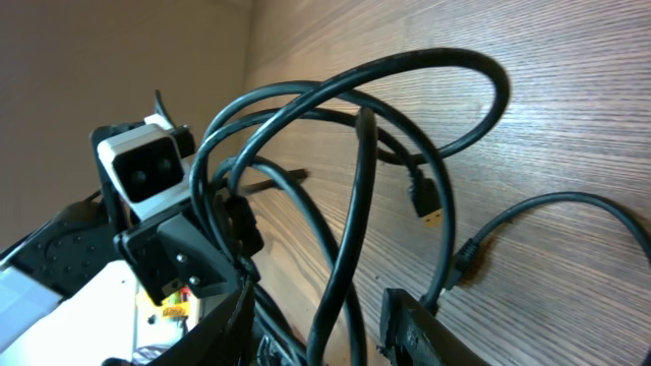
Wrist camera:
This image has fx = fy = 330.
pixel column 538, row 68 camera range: 21.9 centimetres.
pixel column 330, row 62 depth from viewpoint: 47.4 centimetres.
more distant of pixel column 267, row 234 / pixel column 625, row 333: Pixel column 267, row 234.
